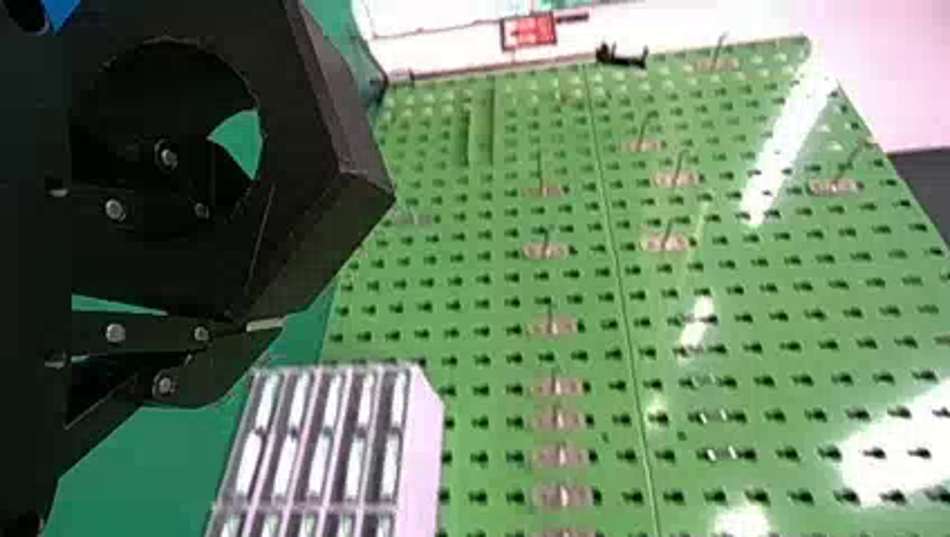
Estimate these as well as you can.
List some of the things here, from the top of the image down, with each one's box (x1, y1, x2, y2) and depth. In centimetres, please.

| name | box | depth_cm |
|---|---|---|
| red label sign | [502, 13, 556, 51] | 152.0 |
| green perforated board | [325, 38, 950, 537] | 76.8 |
| small black object | [596, 43, 650, 69] | 99.5 |

